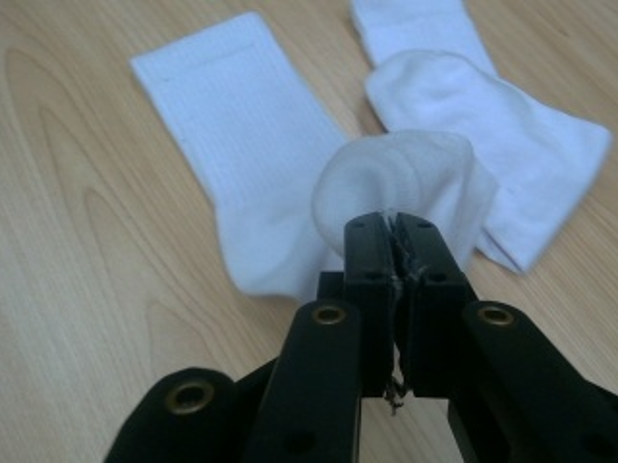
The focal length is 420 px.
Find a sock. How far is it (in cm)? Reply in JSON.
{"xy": [259, 137], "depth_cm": 20.3}
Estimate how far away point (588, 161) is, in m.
0.198
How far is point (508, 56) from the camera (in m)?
0.251
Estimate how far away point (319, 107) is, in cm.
21.6
